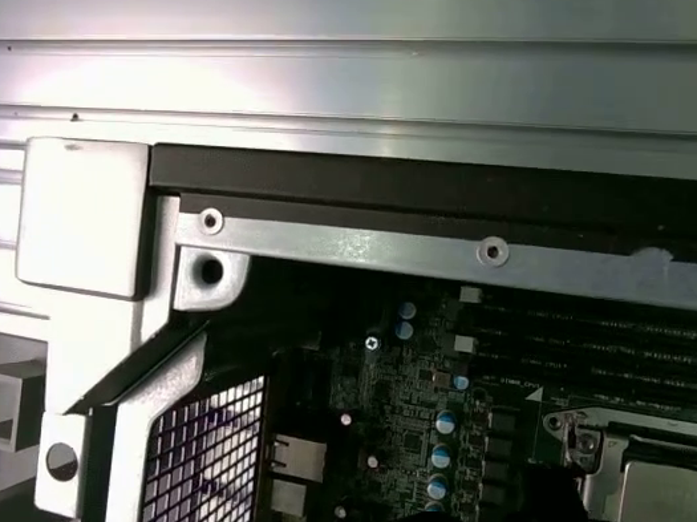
The picture puts the cpu cover at x=594, y=449 at a depth of 8.1 inches.
Ranking the spot at pixel x=691, y=514 and the spot at pixel x=469, y=80 by depth, the farther comes out as the spot at pixel x=469, y=80.
The spot at pixel x=426, y=326 has a depth from the camera of 9.1 inches.
The spot at pixel x=514, y=423 and the spot at pixel x=134, y=436 differ in depth, and the closer of them is the spot at pixel x=134, y=436.
The spot at pixel x=294, y=300 sits 6.4 inches from the camera.
In camera coordinates, the spot at pixel x=473, y=274 has a depth of 3.3 inches.
